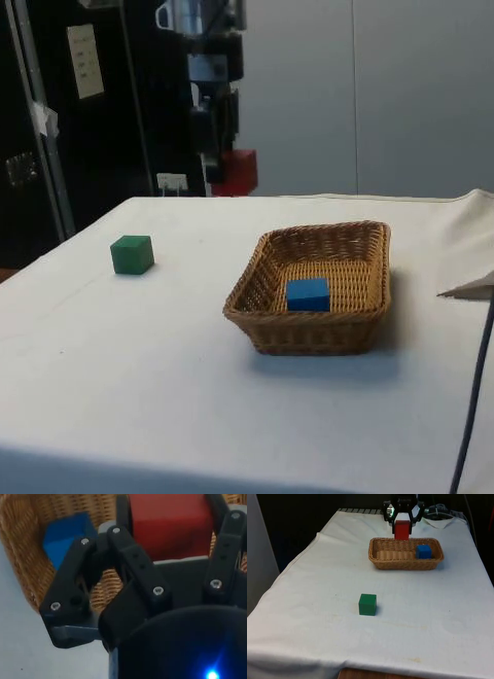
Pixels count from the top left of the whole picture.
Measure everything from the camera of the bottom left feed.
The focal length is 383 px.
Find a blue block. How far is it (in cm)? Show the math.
Position in the image: (65, 541)
Endpoints: (46, 553), (88, 515)
Size in the image = sqrt((88 - 46)**2 + (553 - 515)**2) = 57 px
Physical size ~ 6.7 cm
Distance from the camera = focal length * physical size / size in the image = 383 * 6.7 / 57 = 45.0 cm
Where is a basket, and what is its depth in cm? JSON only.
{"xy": [12, 532], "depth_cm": 41.6}
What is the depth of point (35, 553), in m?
0.460
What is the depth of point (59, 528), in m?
0.436
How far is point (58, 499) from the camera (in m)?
0.443
